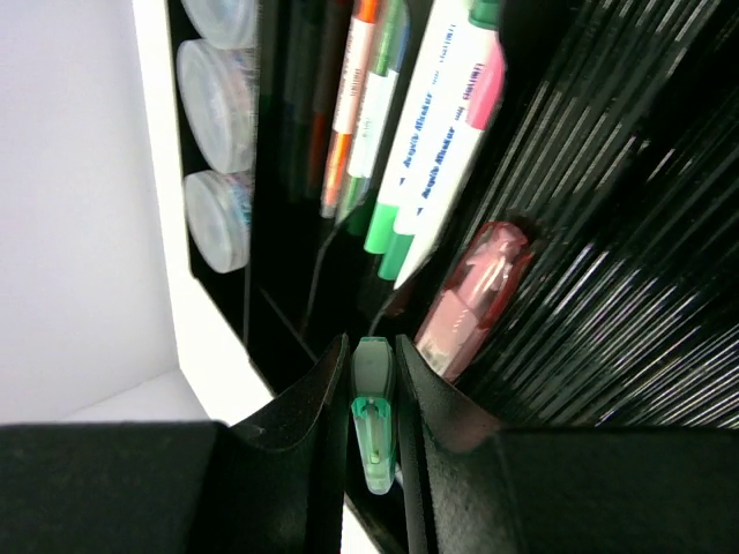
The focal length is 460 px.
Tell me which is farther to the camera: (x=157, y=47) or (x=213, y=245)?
(x=157, y=47)

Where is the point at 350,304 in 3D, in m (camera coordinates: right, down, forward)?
(-0.016, 0.011, 0.257)

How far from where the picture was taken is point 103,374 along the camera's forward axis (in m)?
0.754

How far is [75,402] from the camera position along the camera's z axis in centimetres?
76.4

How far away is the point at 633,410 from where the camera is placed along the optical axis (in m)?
0.153

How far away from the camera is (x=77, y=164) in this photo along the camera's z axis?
0.474 meters

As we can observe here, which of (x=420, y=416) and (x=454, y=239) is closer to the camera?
(x=420, y=416)

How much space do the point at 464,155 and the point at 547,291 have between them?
0.057m

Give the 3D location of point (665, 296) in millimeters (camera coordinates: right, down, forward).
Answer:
(84, 3, 131)

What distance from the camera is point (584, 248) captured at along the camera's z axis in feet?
0.476

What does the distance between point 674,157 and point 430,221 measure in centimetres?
8.8

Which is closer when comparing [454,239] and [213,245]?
[454,239]

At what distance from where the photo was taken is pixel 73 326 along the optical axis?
0.634 meters

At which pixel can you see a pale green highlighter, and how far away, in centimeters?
[372, 429], 14.4 centimeters

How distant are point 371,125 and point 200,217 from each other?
0.133m

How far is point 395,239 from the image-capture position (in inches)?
7.92

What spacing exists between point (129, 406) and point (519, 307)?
85.6cm

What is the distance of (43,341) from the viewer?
0.618m
